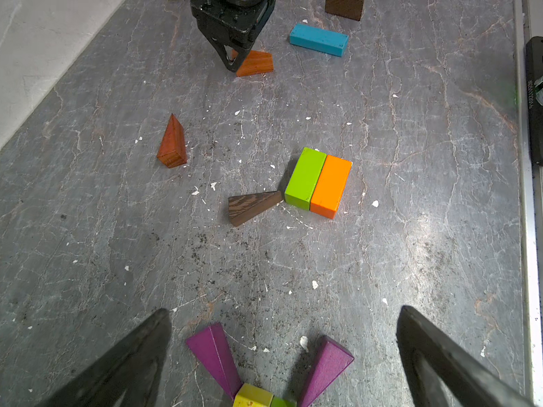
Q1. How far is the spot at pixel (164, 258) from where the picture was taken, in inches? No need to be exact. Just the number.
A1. 11

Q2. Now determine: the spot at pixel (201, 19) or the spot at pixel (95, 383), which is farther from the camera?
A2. spot at pixel (201, 19)

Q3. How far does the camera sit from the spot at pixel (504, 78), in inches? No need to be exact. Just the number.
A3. 11

